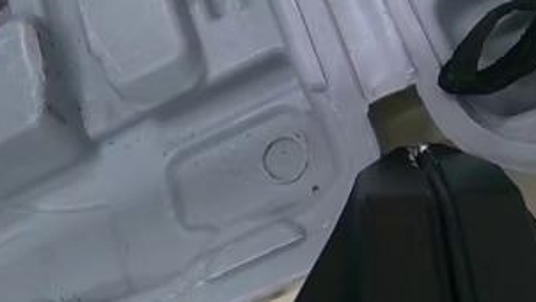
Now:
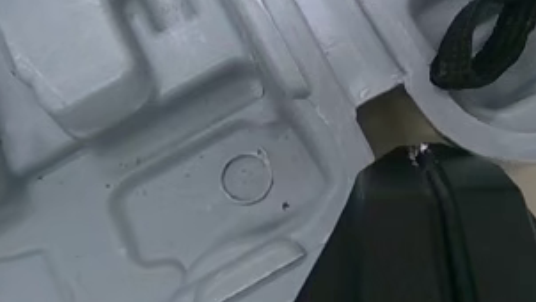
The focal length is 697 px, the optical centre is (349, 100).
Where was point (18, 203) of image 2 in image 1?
[92, 162]
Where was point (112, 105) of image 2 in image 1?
[166, 85]
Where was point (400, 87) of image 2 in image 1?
[412, 88]
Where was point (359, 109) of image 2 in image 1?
[372, 105]
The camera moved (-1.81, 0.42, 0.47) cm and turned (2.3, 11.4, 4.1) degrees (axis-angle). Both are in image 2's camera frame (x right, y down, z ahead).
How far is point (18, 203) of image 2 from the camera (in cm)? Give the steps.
Same point in image 1: (92, 162)
Lens distortion: small
Without the rotation = (92, 162) rotated by (-2.3, -11.4, -4.1) degrees = (-75, 224)
Parallax in x = -75 - 18 = -93 px
Pixels from centre = -75 - 349 = -424 px
Depth = (focal length * move right - pixels from centre * move ahead) / parallax = (697 * (-1.81) - (-424) * 0.47) / (-93) = (-1261.57 - (-199.28)) / (-93) = -1062.29 / (-93) = 11.4 cm
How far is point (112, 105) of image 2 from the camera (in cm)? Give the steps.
Same point in image 1: (166, 85)
Lens distortion: small
Without the rotation = (166, 85) rotated by (-2.3, -11.4, -4.1) degrees = (8, 132)
Parallax in x = 8 - 112 = -104 px
Pixels from centre = 8 - 349 = -341 px
Depth = (focal length * move right - pixels from centre * move ahead) / parallax = (697 * (-1.81) - (-341) * 0.47) / (-104) = (-1261.57 - (-160.27)) / (-104) = -1101.3 / (-104) = 10.6 cm
